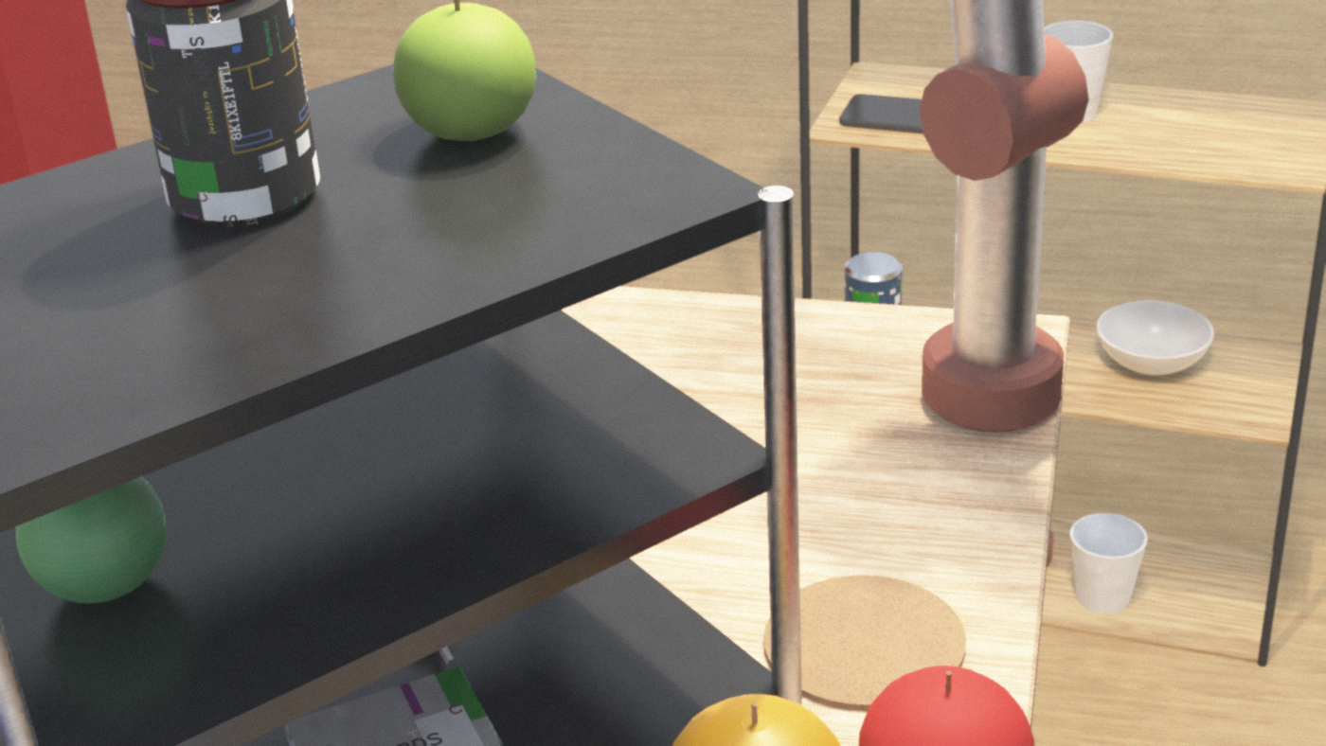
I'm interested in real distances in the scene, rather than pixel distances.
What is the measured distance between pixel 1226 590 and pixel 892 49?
178.0 cm

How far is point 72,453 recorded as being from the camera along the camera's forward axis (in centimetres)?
65.0

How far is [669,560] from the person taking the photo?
1.038m

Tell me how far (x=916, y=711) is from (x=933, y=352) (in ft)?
1.163

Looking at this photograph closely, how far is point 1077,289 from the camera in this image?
3006mm

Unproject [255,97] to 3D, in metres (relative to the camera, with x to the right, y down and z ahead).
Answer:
(-0.160, -0.108, 0.759)

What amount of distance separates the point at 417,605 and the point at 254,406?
0.459ft

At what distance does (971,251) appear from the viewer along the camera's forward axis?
3.572 feet

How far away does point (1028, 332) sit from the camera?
3.658ft

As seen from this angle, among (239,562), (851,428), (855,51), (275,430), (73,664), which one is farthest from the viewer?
(855,51)

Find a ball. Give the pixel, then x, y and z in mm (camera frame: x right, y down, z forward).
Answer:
(96, 543), at (-223, 67, 760)

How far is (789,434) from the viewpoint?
84.4cm

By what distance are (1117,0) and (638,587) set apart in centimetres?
330.0

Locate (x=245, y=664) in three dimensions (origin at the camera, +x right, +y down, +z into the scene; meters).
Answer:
(-0.164, 0.114, 0.756)

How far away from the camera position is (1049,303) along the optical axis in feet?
9.755

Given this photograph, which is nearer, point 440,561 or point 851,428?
point 440,561

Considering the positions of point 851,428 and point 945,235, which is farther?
point 945,235

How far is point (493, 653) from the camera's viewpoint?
958 millimetres
